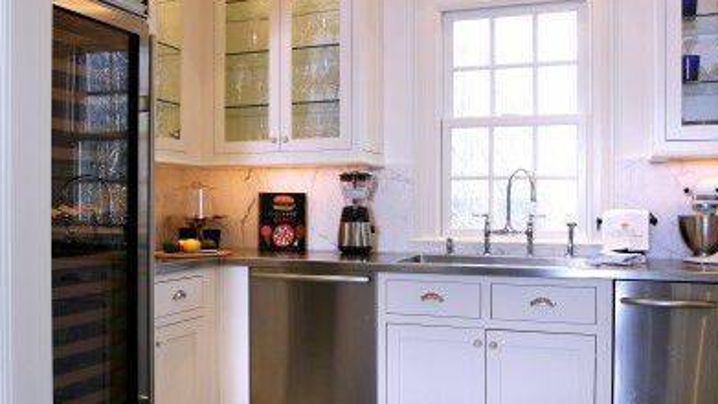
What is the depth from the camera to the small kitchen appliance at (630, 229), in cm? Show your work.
Opposite edges: (598, 224), (655, 224)
Physical span across the view ≈ 25.2 cm
Apparent span = 655 − 598 = 57 px
Focal length ≈ 690 px
Depth = focal length × physical span ÷ apparent span = 690 × 25.2 ÷ 57 = 305.1 cm
